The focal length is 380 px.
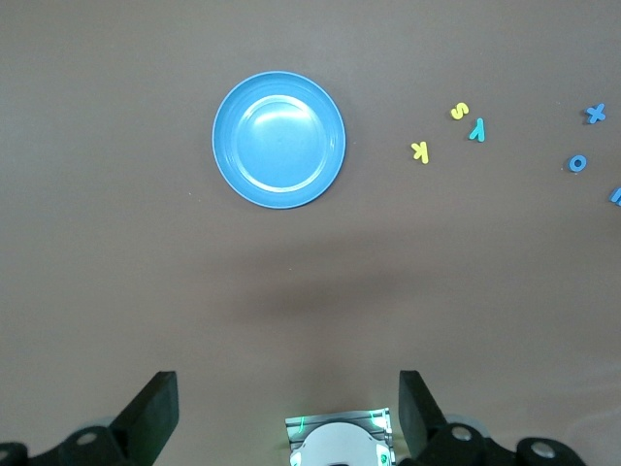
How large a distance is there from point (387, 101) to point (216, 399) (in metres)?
0.591

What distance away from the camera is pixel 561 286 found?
0.626 meters

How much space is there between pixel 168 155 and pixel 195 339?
0.315m

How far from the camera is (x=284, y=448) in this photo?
71.0cm

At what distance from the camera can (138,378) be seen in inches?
26.64

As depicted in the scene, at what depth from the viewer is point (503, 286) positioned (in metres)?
0.627

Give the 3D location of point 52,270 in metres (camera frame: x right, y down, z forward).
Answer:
(-0.441, 0.056, 0.630)

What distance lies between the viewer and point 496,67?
54.8 centimetres

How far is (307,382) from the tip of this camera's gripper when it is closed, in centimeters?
54.8

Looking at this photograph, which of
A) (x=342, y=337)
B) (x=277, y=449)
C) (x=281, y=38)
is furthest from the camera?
(x=277, y=449)

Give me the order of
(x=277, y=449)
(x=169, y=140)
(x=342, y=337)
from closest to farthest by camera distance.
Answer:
(x=169, y=140)
(x=342, y=337)
(x=277, y=449)

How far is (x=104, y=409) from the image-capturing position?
69.3 centimetres

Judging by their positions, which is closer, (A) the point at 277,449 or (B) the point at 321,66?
(B) the point at 321,66

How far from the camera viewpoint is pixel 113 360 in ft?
2.195

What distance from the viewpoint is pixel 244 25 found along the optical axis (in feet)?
1.764

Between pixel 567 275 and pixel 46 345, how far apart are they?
35.78 inches

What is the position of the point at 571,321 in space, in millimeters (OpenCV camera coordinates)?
(442, 145, 640)

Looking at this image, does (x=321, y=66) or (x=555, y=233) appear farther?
(x=555, y=233)

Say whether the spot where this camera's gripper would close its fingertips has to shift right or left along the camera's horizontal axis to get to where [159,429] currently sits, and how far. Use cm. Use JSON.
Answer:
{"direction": "left", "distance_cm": 4.5}

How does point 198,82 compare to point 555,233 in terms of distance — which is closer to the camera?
point 198,82

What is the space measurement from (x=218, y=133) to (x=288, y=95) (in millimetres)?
117

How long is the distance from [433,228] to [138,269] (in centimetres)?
49.2

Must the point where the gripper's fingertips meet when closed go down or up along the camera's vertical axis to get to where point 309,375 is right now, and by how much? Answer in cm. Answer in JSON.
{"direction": "down", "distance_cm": 18.4}

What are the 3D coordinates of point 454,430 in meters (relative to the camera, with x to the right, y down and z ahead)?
(0.040, 0.055, 0.105)

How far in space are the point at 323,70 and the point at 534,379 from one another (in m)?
0.638

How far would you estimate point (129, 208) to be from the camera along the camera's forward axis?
1.980 feet

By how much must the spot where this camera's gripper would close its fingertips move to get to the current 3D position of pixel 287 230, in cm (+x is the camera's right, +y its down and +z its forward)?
(-3.1, -7.3, 44.5)
